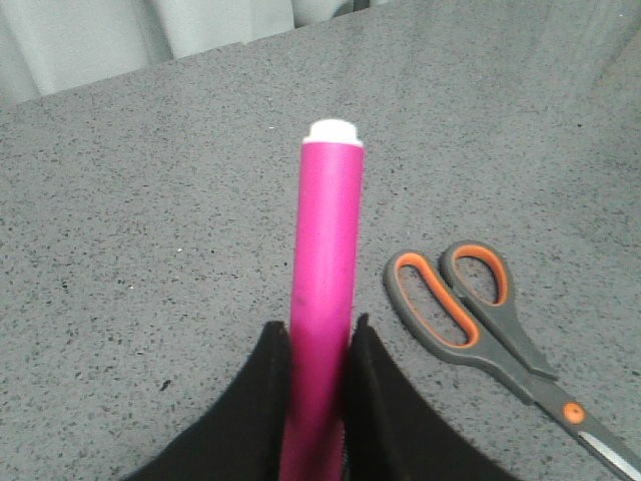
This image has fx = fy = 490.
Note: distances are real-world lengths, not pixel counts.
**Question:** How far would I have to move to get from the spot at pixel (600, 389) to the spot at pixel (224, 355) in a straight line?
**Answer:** ~201 mm

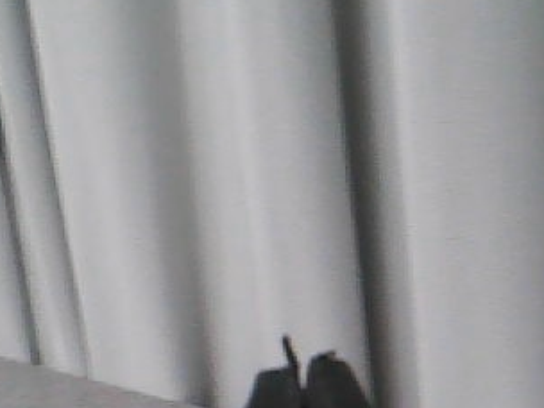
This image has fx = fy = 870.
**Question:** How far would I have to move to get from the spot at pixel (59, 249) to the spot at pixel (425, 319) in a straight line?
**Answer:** ~344 mm

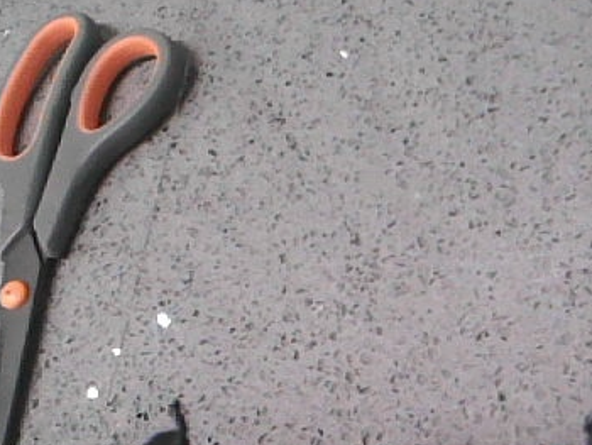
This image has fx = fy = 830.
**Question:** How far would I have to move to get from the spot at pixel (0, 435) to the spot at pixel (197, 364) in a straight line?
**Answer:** ~67 mm

